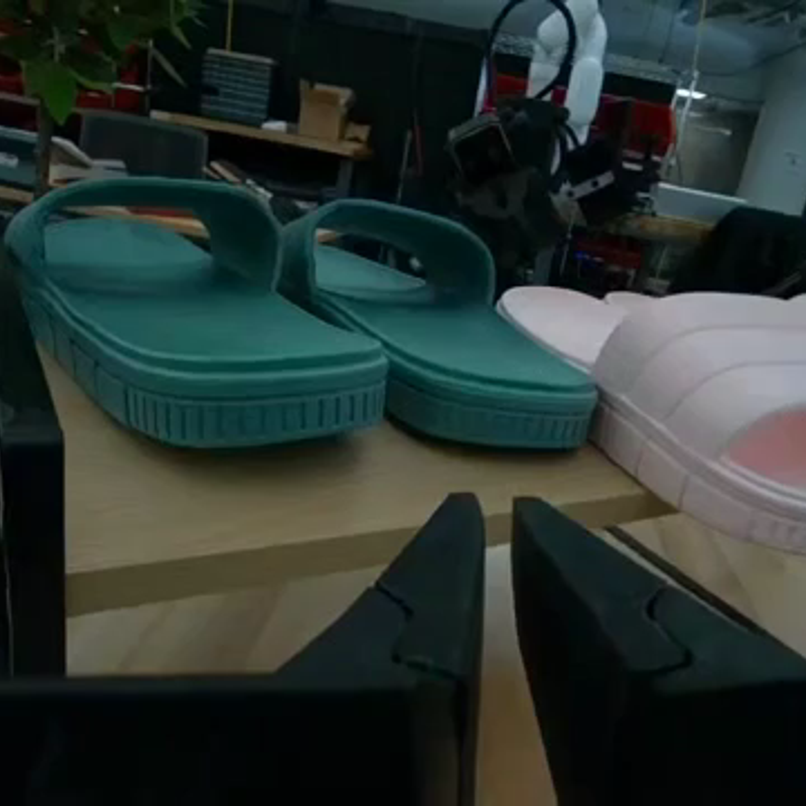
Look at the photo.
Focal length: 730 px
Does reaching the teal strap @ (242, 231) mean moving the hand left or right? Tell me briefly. Left, judging by the image.
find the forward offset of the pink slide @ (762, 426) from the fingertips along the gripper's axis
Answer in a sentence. I'd say 0.108 m.
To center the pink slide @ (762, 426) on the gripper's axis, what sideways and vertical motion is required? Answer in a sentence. Move the gripper 0.090 m right and 0.024 m down.
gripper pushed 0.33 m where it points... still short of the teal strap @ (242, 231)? No
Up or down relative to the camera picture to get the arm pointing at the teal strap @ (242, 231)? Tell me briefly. Up from the camera's view.
